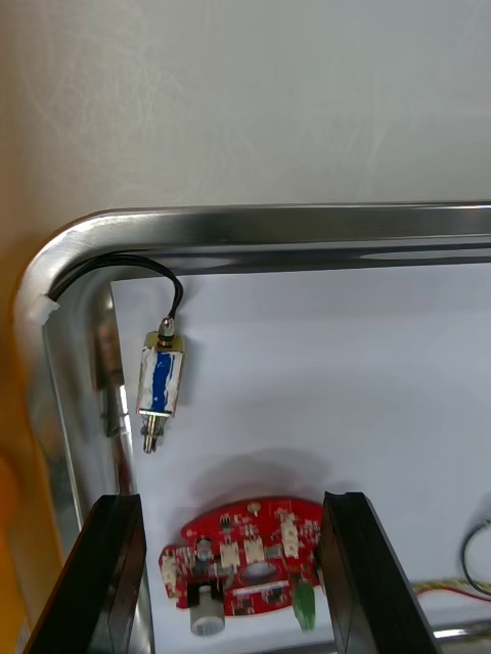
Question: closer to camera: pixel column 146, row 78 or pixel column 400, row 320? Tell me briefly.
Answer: It's pixel column 146, row 78.

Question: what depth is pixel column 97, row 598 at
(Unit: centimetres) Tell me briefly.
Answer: It's roughly 7.3 cm from the lens.

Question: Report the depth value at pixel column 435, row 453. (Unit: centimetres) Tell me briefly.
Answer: It's roughly 19.5 cm from the lens.

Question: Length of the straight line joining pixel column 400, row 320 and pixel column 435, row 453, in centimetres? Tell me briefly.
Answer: roughly 7.4 cm

